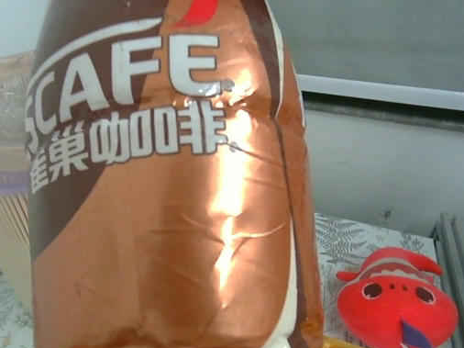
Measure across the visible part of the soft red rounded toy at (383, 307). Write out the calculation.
Actual size: about 11.4 cm
Opposite edges: (345, 323), (436, 287)
Apparent size = sqrt((436 - 345)^2 + (323 - 287)^2) = 98 px
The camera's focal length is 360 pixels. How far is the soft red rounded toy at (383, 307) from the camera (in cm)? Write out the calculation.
Distance = focal length * actual size / apparent size = 360 * 11.4 / 98 = 41.9 cm
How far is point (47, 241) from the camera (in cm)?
6.4
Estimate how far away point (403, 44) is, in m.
0.57
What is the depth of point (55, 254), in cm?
6.3
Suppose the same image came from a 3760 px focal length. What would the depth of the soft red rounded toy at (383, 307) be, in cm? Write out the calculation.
Distance = focal length * actual size / apparent size = 3760 * 11.4 / 98 = 437.4 cm
